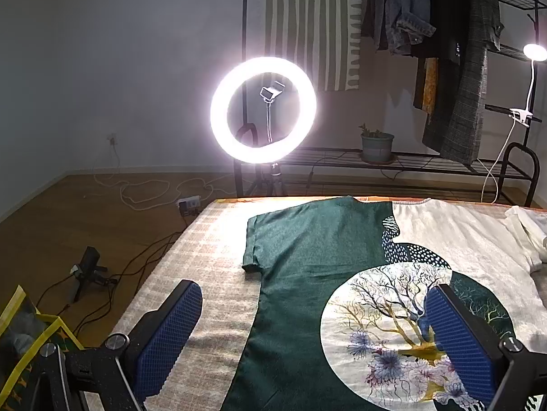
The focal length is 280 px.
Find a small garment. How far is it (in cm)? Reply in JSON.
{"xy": [396, 17], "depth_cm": 75.8}
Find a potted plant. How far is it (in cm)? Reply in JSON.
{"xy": [376, 144], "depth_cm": 109.6}
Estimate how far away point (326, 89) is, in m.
1.05
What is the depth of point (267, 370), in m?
0.28
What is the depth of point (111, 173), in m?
1.62
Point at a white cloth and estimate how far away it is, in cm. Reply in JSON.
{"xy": [476, 245], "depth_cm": 46.0}
